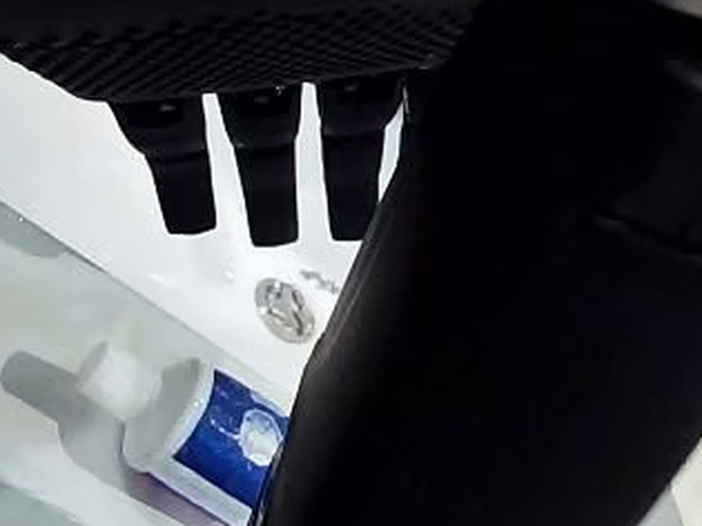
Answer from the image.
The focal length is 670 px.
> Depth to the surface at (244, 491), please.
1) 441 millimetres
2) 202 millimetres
2
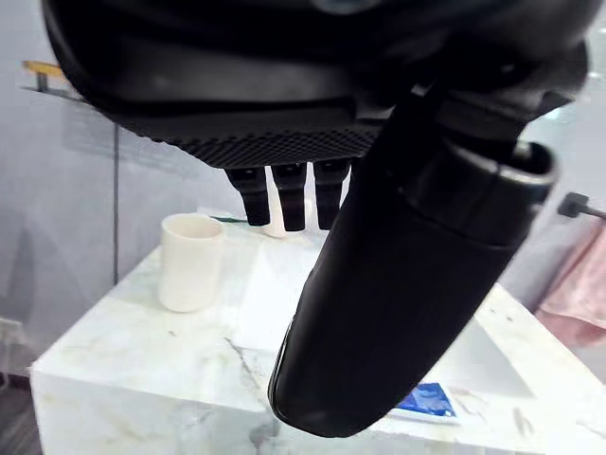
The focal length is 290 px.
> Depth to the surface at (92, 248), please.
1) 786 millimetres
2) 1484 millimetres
1
